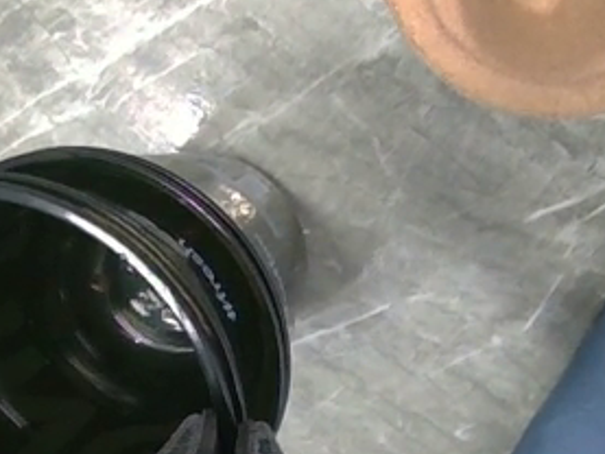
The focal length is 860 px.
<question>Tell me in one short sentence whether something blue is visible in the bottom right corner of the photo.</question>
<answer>Yes, something blue is visible in the bottom right corner.</answer>
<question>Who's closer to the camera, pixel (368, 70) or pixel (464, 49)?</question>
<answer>pixel (464, 49)</answer>
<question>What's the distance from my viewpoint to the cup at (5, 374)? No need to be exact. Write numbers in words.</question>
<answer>seven inches</answer>
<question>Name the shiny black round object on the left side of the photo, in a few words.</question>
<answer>a black cup</answer>
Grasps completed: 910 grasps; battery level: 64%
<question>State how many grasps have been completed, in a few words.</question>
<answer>910 grasps</answer>
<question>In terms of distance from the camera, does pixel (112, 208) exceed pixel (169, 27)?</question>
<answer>no</answer>
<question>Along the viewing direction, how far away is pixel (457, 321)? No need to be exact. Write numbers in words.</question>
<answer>ten inches</answer>
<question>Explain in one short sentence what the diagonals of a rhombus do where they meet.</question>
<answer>The diagonals of a rhombus bisect each other at right angles.</answer>
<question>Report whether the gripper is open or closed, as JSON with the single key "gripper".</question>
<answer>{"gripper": "closed"}</answer>
